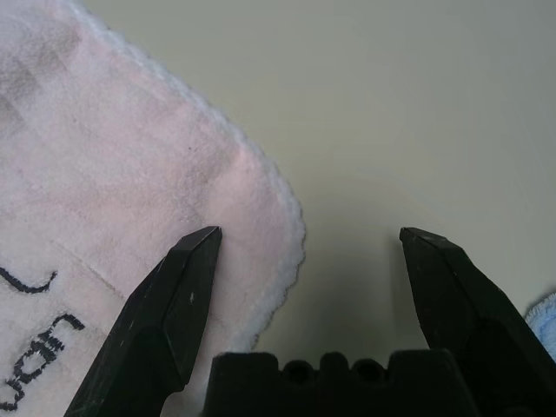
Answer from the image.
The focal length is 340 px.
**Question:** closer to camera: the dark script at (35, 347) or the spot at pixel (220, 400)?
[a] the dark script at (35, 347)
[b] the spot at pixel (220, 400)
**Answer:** [b]

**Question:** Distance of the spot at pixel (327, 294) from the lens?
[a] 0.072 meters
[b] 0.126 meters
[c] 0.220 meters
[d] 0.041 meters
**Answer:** [b]

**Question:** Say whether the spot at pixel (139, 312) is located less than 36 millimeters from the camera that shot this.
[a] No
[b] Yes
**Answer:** [a]

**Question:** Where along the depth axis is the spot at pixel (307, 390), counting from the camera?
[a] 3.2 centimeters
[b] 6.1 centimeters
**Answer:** [b]

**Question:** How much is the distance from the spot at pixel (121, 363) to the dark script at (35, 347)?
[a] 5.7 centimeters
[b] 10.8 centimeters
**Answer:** [a]

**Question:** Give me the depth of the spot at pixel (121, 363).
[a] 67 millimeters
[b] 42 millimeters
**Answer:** [a]

